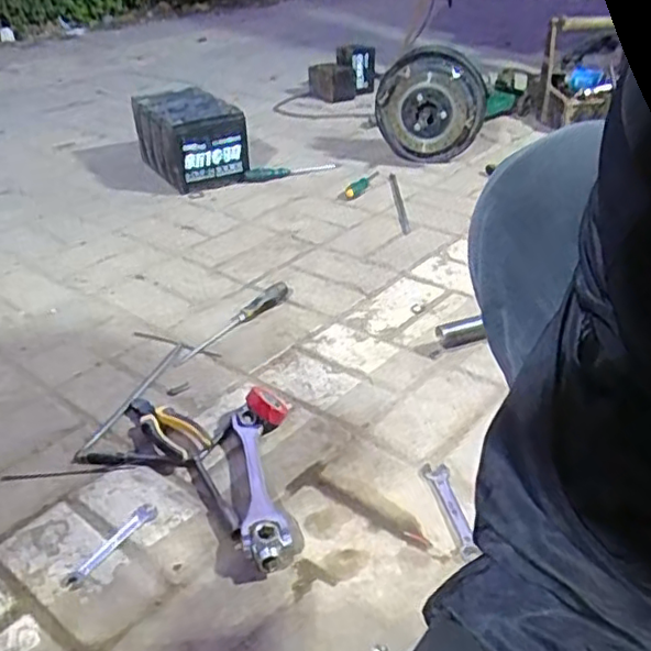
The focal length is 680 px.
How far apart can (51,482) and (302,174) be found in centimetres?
102.1

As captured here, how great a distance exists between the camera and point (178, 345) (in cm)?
101.7

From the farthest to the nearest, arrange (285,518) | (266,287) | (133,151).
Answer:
(133,151), (266,287), (285,518)

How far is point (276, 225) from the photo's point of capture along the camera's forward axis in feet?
4.486

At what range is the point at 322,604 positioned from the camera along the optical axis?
2.117ft

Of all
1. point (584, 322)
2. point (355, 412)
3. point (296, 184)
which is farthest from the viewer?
point (296, 184)

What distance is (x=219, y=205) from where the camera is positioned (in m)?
1.459

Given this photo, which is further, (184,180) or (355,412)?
(184,180)

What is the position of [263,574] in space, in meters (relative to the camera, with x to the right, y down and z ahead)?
(-0.062, 0.247, 0.678)

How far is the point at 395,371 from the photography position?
94.2cm

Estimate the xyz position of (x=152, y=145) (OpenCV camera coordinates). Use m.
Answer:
(-0.385, -0.399, 1.520)

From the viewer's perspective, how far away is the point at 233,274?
119.5 centimetres

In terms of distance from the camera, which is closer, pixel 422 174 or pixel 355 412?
pixel 355 412

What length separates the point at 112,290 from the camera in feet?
3.793

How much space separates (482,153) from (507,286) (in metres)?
1.410

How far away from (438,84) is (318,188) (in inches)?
14.08

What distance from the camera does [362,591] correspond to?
657 mm

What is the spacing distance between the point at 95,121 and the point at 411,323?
1.415 meters

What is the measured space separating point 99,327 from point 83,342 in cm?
4.6

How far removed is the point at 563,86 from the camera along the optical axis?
1912mm

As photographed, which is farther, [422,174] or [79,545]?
[422,174]

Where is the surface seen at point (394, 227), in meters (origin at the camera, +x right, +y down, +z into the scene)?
(0.134, -0.192, 1.334)

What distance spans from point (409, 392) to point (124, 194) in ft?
3.098
